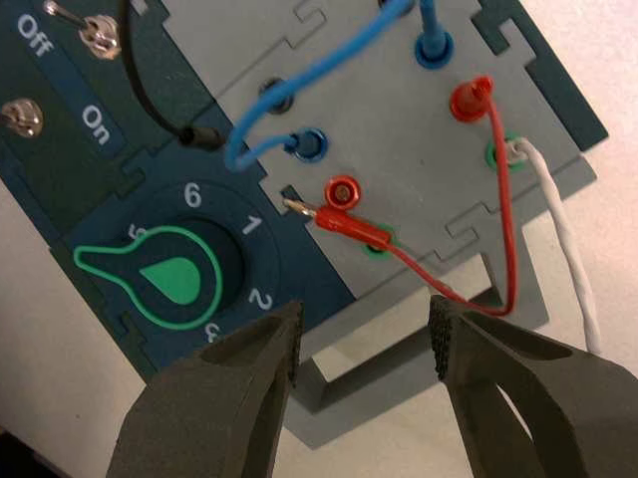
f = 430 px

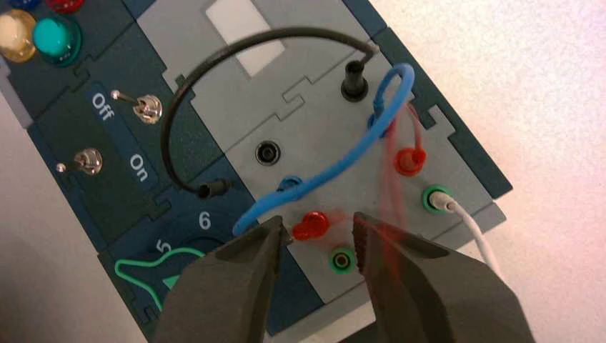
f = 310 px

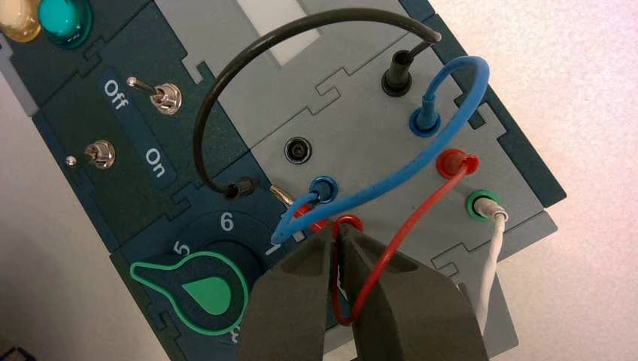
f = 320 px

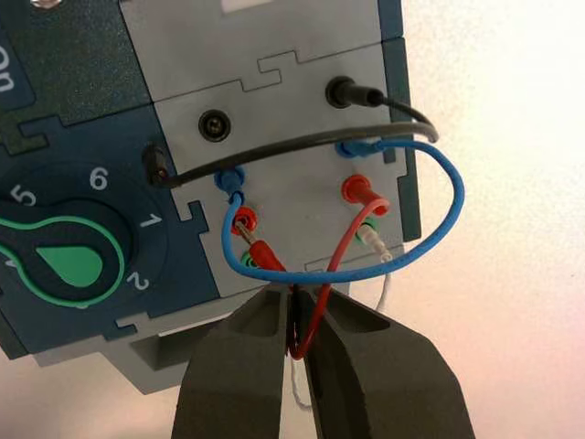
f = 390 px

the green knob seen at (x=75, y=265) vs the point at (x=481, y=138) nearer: The green knob seen at (x=75, y=265).
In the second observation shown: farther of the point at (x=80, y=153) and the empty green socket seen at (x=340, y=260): The point at (x=80, y=153).
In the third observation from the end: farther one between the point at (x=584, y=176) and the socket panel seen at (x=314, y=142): The point at (x=584, y=176).
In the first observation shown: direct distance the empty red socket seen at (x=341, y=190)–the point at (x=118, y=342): 127 millimetres.
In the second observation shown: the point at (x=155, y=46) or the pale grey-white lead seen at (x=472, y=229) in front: The pale grey-white lead seen at (x=472, y=229).
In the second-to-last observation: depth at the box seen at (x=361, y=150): 152 millimetres.
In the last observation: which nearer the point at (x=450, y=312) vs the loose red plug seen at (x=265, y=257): The loose red plug seen at (x=265, y=257).
